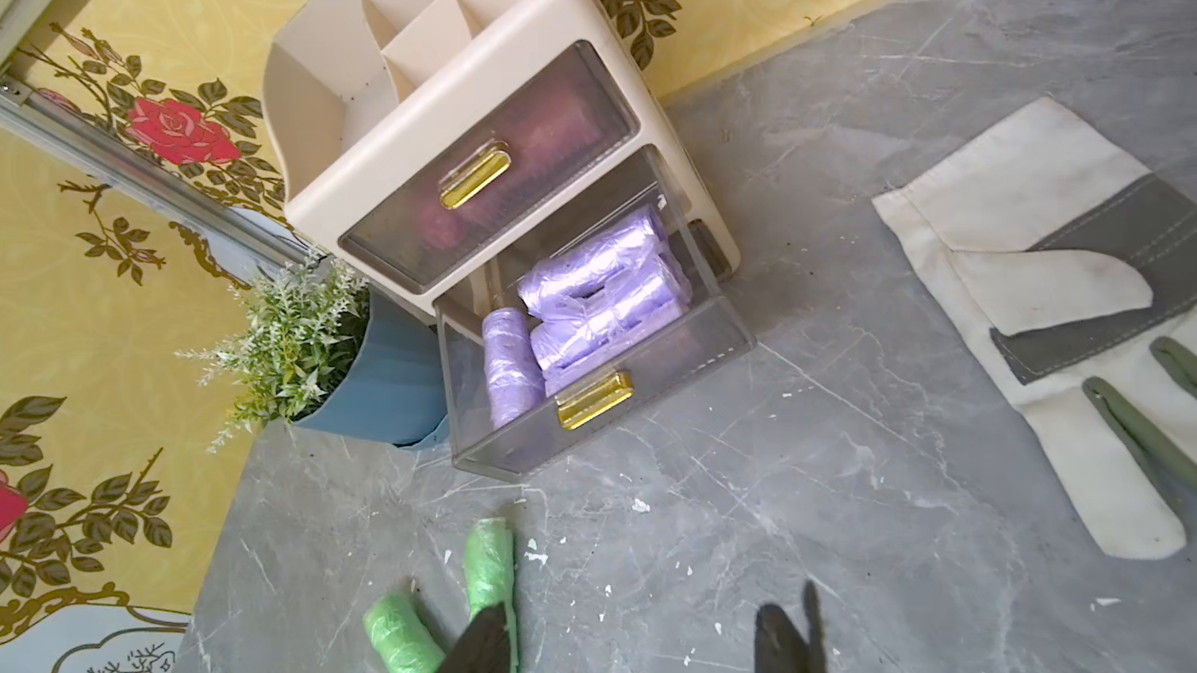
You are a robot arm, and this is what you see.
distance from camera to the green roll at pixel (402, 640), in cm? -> Approximately 42.4 cm
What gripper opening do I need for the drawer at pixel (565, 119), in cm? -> Approximately 6.2 cm
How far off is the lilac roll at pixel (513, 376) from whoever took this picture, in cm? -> Approximately 35.6 cm
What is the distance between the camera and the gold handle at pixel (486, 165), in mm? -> Approximately 307 mm
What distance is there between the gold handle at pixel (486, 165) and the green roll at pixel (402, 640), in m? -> Approximately 0.353 m
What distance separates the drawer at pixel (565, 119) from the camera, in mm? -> Approximately 304 mm
